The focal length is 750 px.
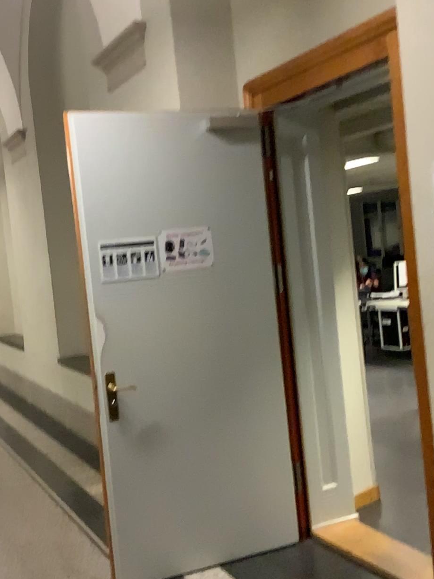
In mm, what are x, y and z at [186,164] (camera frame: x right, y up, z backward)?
(-154, 636, -3825)

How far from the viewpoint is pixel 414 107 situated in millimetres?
2557

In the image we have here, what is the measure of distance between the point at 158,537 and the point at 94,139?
1.99 m

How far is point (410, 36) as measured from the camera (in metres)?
2.54

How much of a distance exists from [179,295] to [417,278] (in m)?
1.48

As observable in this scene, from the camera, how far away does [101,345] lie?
3651mm

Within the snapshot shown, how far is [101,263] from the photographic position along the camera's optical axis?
3.62 metres

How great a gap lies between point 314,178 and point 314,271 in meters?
0.57

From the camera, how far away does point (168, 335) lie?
3.81 metres

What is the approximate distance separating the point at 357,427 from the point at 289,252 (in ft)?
3.69

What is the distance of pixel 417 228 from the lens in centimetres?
261

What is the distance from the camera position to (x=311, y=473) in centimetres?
422

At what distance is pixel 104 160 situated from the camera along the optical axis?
11.9 ft

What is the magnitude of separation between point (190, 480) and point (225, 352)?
0.67 meters

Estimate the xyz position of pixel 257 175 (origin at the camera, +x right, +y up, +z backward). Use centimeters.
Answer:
(22, 61, -402)

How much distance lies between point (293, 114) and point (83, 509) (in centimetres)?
271

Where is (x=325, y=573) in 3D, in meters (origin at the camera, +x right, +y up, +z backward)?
(0.51, -1.34, -3.59)

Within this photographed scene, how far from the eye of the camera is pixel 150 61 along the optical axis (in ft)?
14.2
